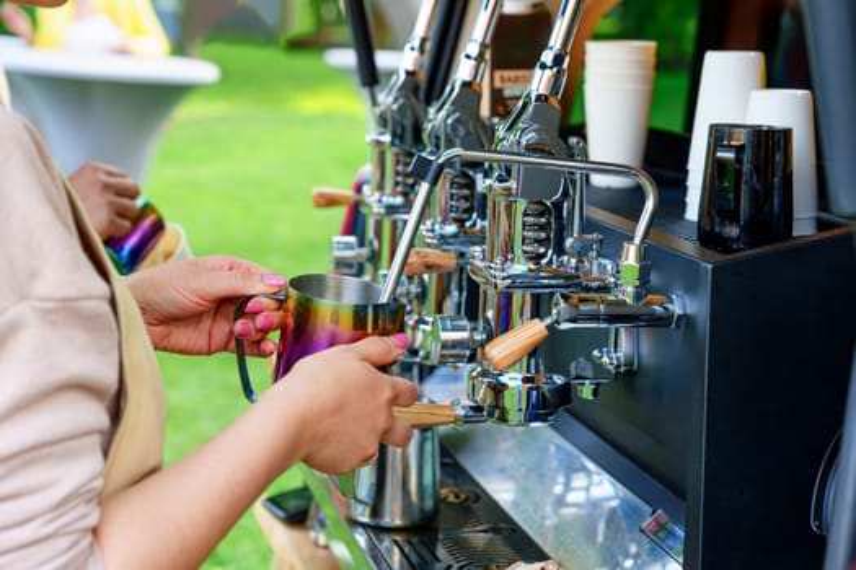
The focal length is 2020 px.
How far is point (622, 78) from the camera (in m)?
2.06
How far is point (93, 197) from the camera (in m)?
2.42
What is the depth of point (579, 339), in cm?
194.1
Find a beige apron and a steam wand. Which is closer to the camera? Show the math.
Beige apron: at (134, 378), depth ≈ 149.9 cm
Steam wand: at (628, 253), depth ≈ 171.6 cm
Compare the depths: 149.9 < 171.6
Answer: beige apron
